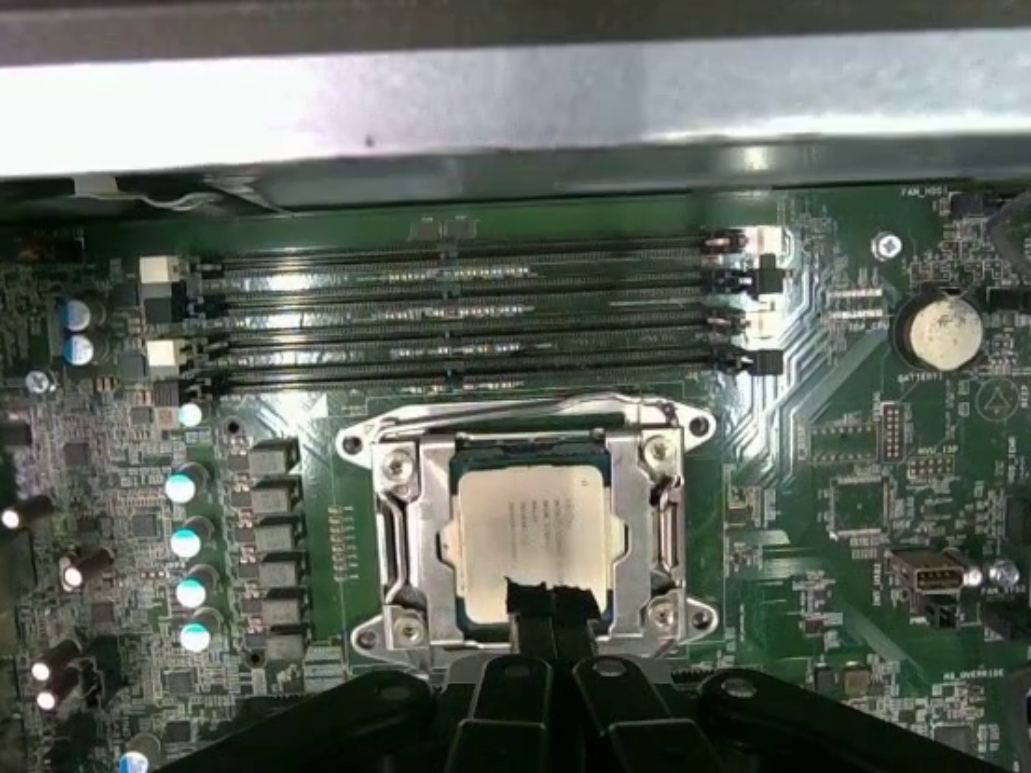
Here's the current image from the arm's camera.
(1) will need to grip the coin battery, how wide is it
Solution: 2.2 centimetres
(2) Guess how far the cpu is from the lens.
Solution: 19.8 centimetres
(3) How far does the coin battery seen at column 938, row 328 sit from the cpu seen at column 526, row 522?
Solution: 12.2 centimetres
